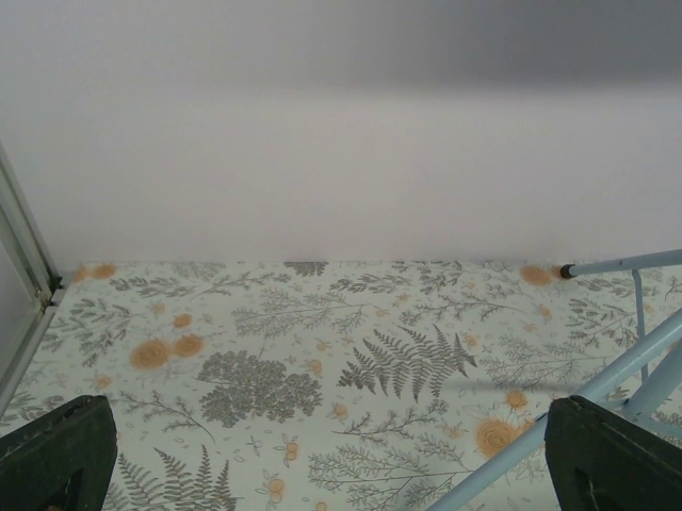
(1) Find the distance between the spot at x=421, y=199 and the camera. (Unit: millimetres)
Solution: 572 millimeters
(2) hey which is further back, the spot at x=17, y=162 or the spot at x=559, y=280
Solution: the spot at x=559, y=280
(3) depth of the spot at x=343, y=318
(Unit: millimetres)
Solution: 548 millimeters
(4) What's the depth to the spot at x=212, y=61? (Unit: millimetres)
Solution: 444 millimeters
